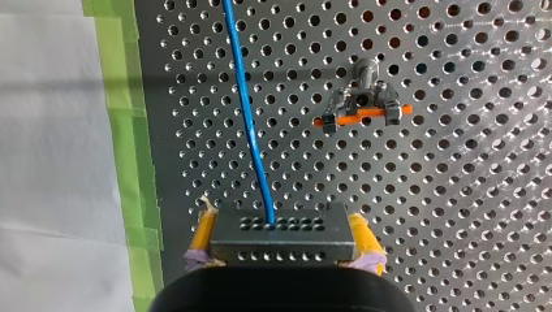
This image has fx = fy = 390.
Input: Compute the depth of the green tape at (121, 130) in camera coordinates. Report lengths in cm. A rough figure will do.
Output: 38 cm
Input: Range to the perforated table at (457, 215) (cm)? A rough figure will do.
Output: 33 cm
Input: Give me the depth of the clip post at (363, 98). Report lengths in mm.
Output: 196 mm
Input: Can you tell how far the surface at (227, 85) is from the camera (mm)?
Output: 338 mm
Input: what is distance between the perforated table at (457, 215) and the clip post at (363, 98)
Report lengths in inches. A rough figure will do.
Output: 7 in
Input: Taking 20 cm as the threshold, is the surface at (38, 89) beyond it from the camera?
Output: yep
